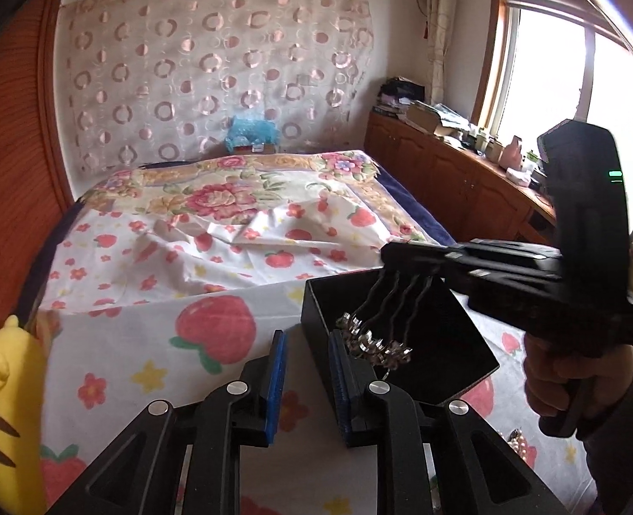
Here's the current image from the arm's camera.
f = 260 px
Input: Under 0.6 meters from the camera, the wooden cabinet at (457, 188)? (yes/no)
Output: no
Input: Under 4 meters from the camera, pixel (309, 78)? (yes/no)
Output: yes
Input: Under 0.4 meters from the camera, pixel (426, 240)? (yes/no)
Output: no
Input: Under 1.2 meters from the camera, pixel (326, 268)? (yes/no)
Output: yes
Input: Under 0.1 meters from the camera, the black jewelry box at (457, 324)? (yes/no)
Output: no
Input: Under 0.4 meters from the camera, pixel (314, 294)? (yes/no)
Output: yes
Input: between pixel (450, 241) and pixel (440, 172) which is further from camera
Output: The farther one is pixel (440, 172).
